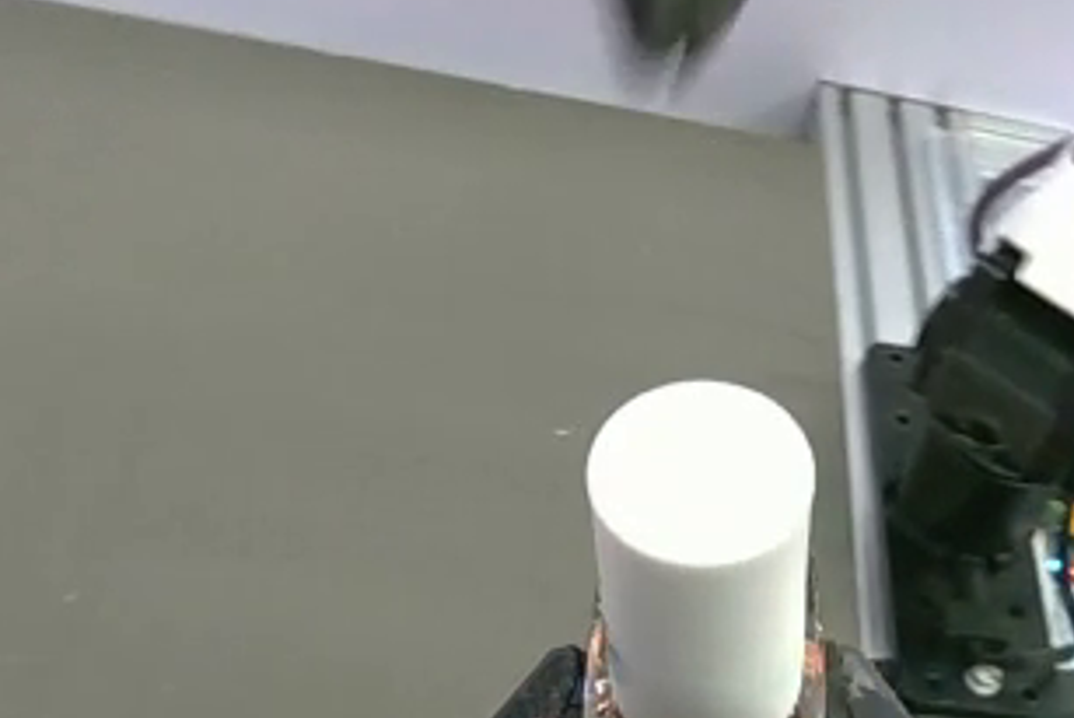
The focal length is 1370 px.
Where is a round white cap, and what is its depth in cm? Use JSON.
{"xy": [697, 471], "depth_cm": 9.2}
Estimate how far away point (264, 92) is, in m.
0.69
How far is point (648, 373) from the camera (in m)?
0.63
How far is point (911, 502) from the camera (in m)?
0.58
